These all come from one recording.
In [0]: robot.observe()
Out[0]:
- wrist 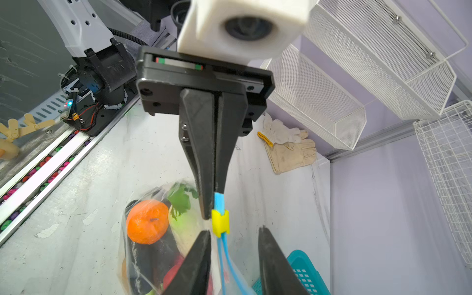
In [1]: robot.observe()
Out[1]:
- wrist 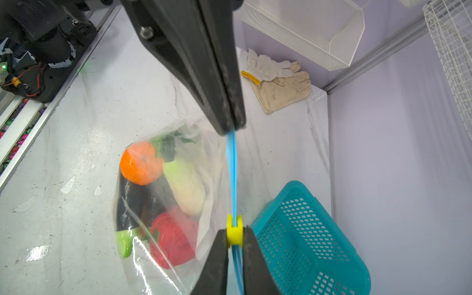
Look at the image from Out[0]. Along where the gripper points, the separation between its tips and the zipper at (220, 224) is 12 mm.
